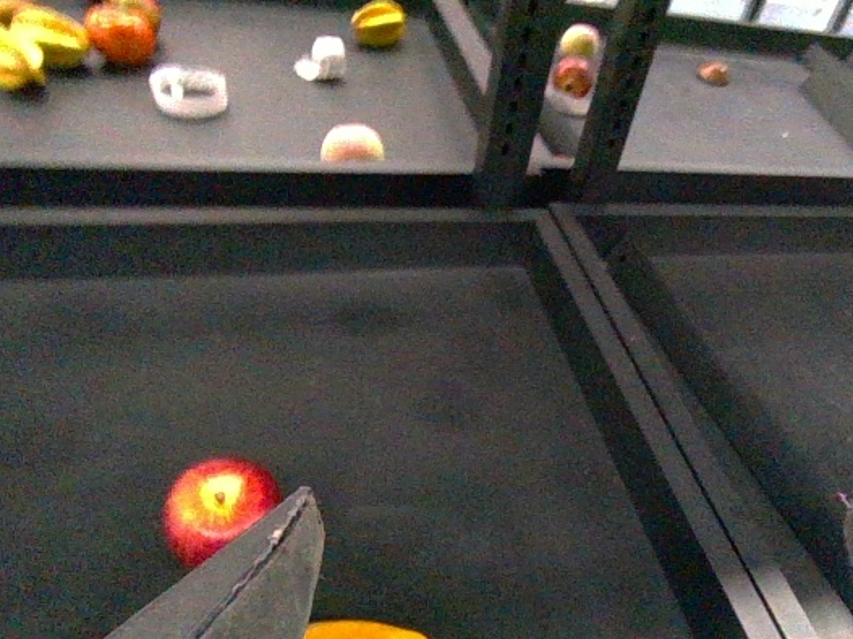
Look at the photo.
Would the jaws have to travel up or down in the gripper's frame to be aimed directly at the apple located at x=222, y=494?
Down

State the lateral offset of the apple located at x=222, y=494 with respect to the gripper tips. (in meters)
Left by 0.213 meters

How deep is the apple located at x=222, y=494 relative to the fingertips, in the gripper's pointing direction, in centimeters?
26.1 centimeters

